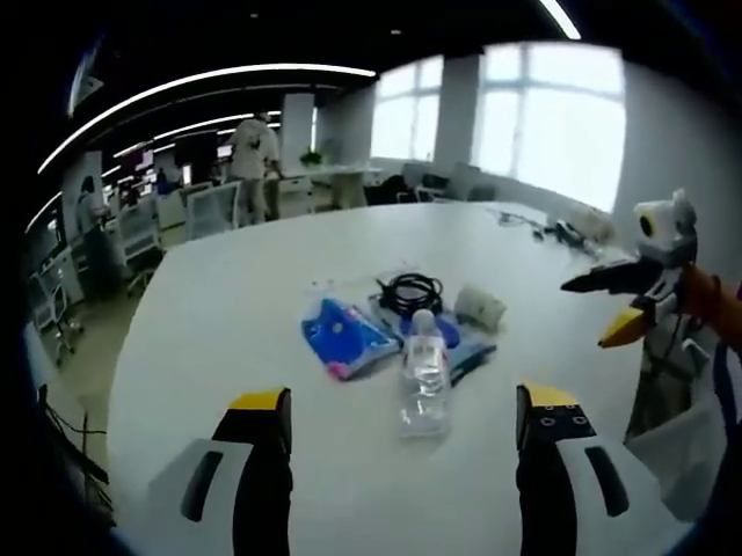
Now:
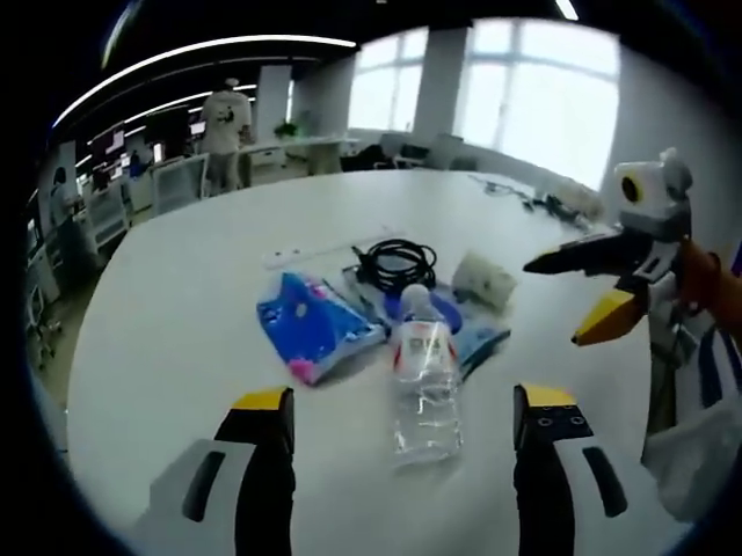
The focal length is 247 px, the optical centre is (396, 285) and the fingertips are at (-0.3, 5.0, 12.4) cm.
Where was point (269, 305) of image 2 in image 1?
[311, 322]
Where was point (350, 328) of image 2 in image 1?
[374, 340]
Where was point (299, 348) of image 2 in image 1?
[336, 354]
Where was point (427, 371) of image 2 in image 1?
[425, 370]
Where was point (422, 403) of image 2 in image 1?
[421, 394]
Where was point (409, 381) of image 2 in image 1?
[412, 377]
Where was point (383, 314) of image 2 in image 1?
[398, 331]
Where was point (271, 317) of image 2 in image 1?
[313, 332]
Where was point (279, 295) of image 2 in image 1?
[319, 316]
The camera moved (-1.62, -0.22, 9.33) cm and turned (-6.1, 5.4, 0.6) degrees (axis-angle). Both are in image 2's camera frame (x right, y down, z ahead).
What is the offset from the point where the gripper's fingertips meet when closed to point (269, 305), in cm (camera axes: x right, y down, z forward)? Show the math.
Match in image 1: (311, 322)
Lens distortion: too large to triangulate
Depth by eye ~ 26.6 cm
Right of the camera ~ -15.2 cm
Down from the camera ~ 2.4 cm
From the fingertips = (right, down, depth) - fingertips = (-15.2, 2.4, 26.6) - (-0.3, 5.0, 12.4) = (-14.9, -2.6, 14.2) cm
If I closed now, would that point be between the fingertips? no
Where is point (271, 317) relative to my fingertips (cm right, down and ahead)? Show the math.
Match in image 1: (313, 332)
Lens distortion: too large to triangulate
Depth by eye ~ 25.8 cm
Right of the camera ~ -14.5 cm
Down from the camera ~ 3.8 cm
From the fingertips = (right, down, depth) - fingertips = (-14.5, 3.8, 25.8) - (-0.3, 5.0, 12.4) = (-14.2, -1.2, 13.4) cm
If I closed now, would that point be between the fingertips? no
